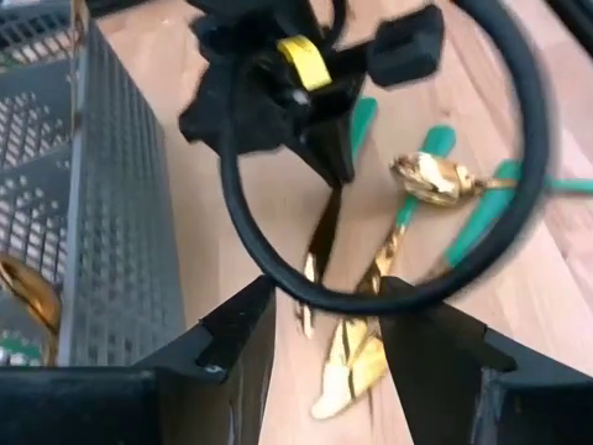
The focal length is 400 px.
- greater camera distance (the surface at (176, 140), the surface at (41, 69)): the surface at (176, 140)
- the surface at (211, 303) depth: 0.30 metres
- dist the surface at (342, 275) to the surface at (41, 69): 0.27 metres
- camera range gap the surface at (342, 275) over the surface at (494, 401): 0.24 metres
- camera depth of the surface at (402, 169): 0.30 metres
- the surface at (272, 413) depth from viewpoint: 0.25 metres
